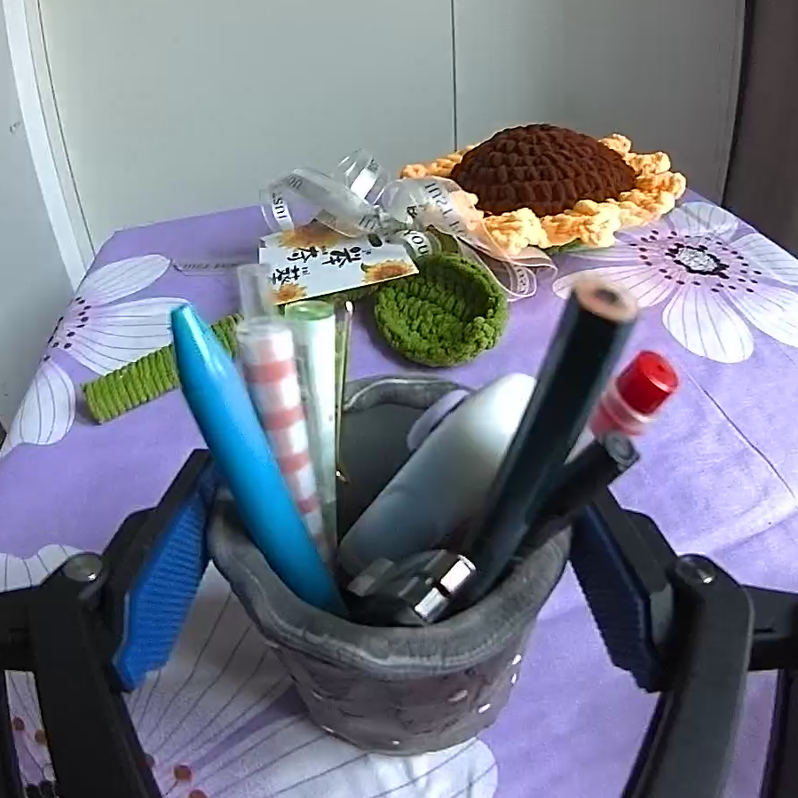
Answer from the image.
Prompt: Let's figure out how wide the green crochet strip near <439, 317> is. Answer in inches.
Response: Around 2.6 in across.

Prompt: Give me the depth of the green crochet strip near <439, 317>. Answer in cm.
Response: 30.1 cm.

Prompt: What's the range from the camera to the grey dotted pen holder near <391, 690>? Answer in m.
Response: It's about 0.086 m away.

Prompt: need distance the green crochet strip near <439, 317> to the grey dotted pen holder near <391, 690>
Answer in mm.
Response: The distance is about 228 mm.

